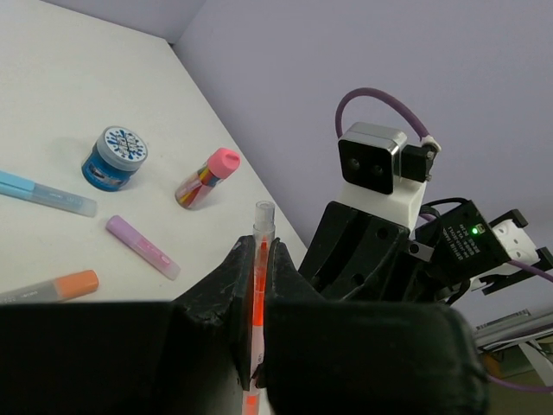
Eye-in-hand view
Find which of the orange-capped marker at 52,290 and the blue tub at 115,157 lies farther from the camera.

blue tub

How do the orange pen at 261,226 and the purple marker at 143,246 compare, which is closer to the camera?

orange pen

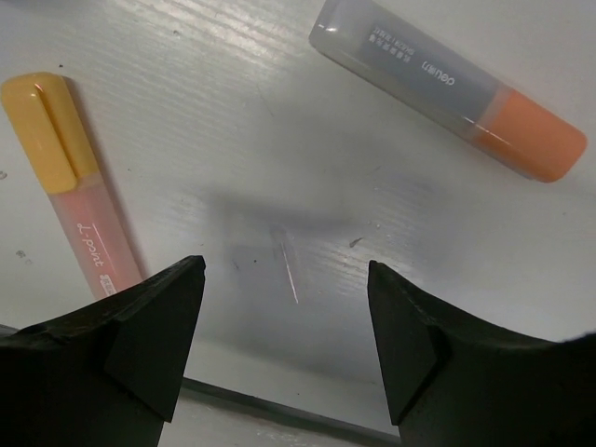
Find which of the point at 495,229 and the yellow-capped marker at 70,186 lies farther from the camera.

point at 495,229

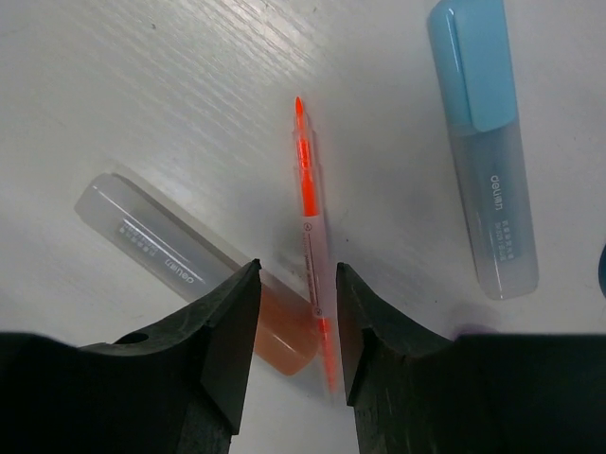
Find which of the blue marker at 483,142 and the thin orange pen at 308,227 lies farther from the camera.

thin orange pen

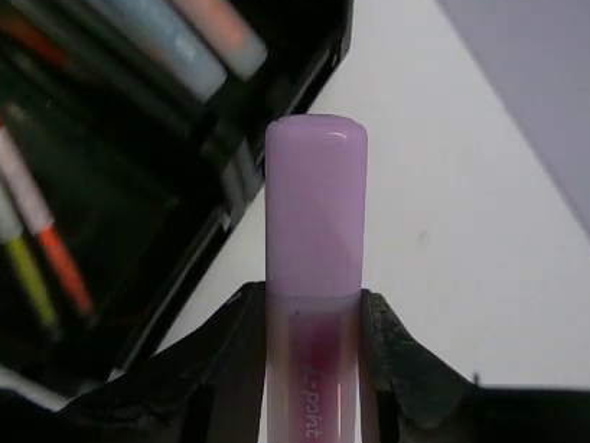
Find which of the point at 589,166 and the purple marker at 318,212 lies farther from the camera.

point at 589,166

